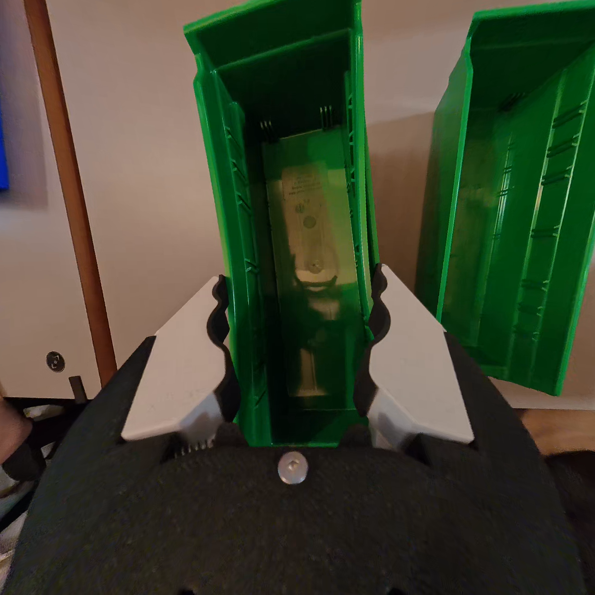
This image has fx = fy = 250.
Operator: What's the depth of the green bin seen at (x=289, y=225) in this frame? Give it in cm.
Robot: 22.4 cm
Operator: Estimate how far from the lens point (x=574, y=271) is. Give it in cm.
Robot: 19.6 cm
Operator: does the camera sit more than 30 cm from point (x=271, y=357)
Robot: no
